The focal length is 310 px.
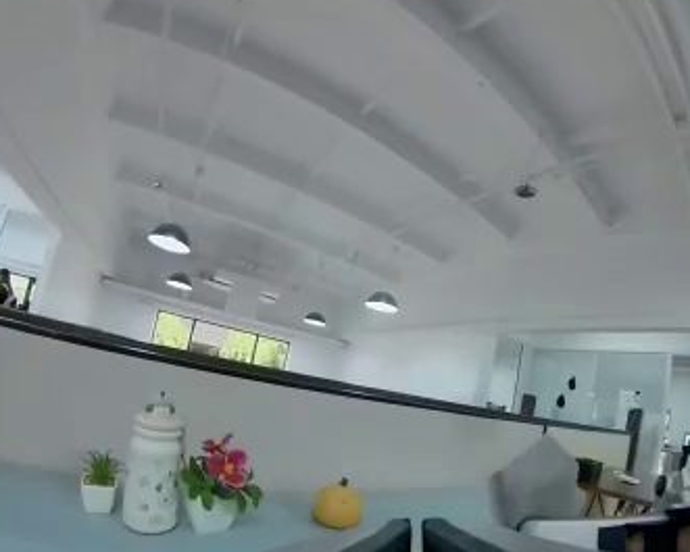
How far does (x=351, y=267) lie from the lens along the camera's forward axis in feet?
19.210

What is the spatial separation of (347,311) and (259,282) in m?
1.585

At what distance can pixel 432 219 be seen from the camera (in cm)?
456.0

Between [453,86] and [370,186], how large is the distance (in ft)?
6.213

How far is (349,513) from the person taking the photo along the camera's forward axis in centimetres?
44.5

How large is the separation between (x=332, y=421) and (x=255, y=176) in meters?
4.222

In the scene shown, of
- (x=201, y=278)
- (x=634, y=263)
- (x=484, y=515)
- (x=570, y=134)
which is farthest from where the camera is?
(x=201, y=278)

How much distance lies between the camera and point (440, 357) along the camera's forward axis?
469.6 cm

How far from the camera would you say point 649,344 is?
3.113 meters

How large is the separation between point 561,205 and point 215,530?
426.1 cm

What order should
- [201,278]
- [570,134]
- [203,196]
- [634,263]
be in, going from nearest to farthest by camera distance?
[570,134] → [634,263] → [203,196] → [201,278]

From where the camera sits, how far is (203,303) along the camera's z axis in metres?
5.618

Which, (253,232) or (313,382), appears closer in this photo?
(313,382)

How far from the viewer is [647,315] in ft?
8.021

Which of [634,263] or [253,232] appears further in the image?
[253,232]

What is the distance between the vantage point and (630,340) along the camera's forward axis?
3.261 meters

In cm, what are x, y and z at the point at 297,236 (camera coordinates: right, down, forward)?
(-78.6, -65.8, 541.0)

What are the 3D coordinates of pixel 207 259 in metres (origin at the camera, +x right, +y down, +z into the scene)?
(-2.458, -0.365, 5.753)

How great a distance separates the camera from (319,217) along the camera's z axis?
5.056 metres

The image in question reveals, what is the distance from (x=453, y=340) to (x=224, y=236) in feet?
14.312

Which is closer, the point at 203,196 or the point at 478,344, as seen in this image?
the point at 478,344

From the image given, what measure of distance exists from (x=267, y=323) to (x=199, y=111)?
10.470ft

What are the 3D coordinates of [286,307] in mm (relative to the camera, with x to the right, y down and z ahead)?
(-993, 508, 5429)
